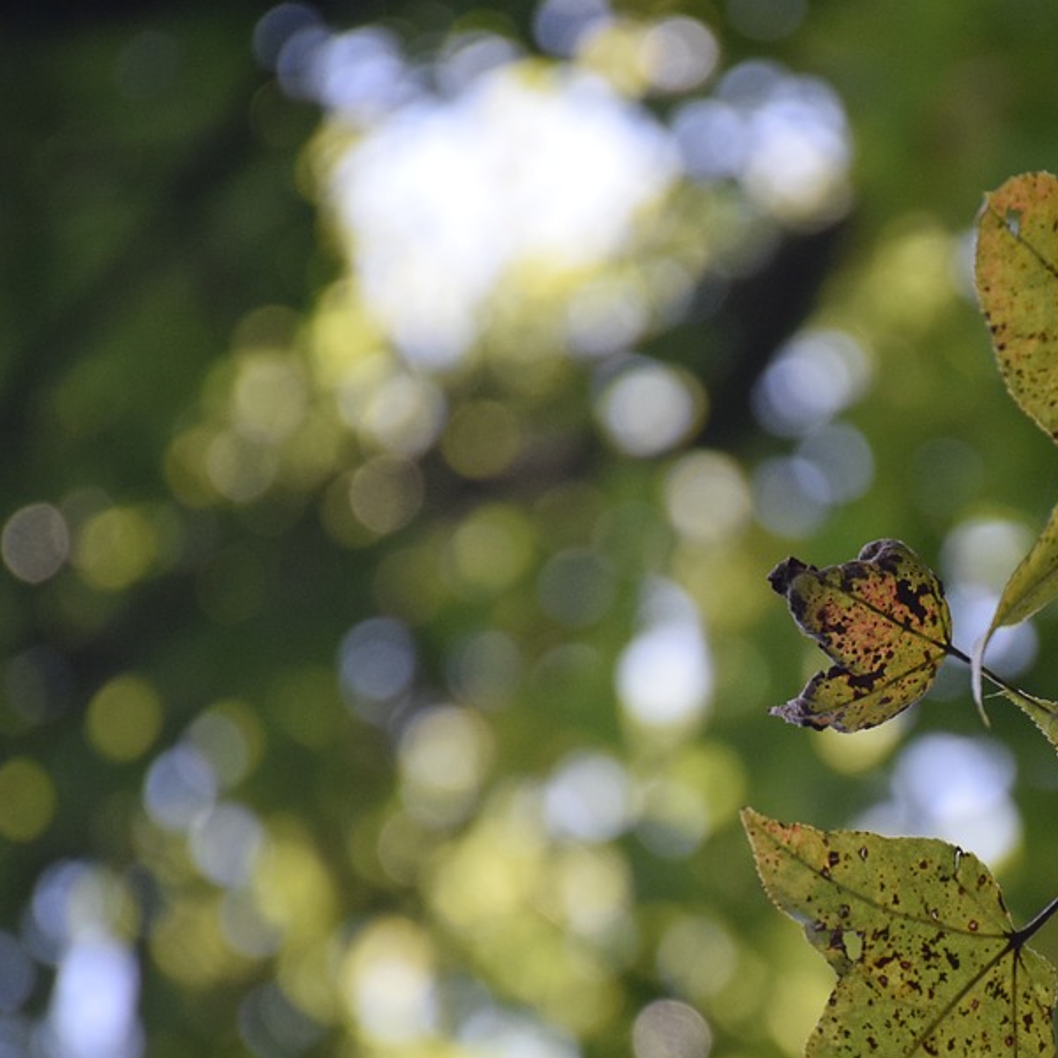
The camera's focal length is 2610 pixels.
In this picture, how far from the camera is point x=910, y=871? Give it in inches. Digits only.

11.4

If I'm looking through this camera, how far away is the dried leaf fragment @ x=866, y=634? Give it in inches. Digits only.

10.5

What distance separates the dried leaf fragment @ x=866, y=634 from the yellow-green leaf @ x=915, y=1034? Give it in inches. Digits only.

2.0

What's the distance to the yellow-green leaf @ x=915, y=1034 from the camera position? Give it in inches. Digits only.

11.5

